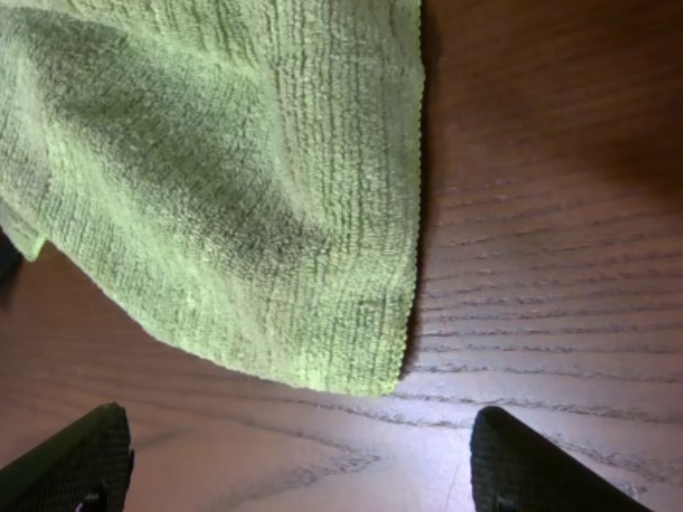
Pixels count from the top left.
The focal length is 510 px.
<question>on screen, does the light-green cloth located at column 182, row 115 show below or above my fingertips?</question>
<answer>Above</answer>
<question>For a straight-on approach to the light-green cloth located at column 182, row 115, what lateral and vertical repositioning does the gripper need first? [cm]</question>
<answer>Left by 4.6 centimeters, up by 4.0 centimeters</answer>
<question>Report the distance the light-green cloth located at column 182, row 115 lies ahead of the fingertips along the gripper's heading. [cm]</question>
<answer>Approx. 13.5 centimeters</answer>
